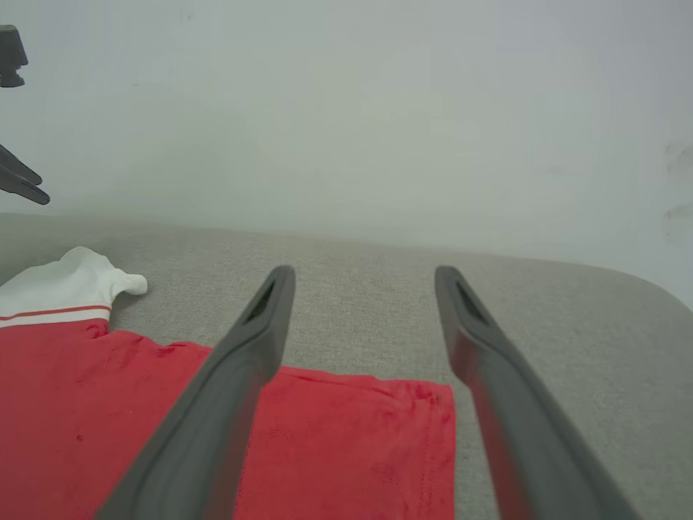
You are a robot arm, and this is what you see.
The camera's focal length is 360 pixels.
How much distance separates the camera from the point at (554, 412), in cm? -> ~6.3 centimetres
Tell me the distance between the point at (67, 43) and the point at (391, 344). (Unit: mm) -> ~665 millimetres
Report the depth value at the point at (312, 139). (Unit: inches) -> ~21.4 inches
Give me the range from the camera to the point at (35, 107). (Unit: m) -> ~0.605 metres
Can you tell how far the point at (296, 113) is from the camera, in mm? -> ~529 millimetres
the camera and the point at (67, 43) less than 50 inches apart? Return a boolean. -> True
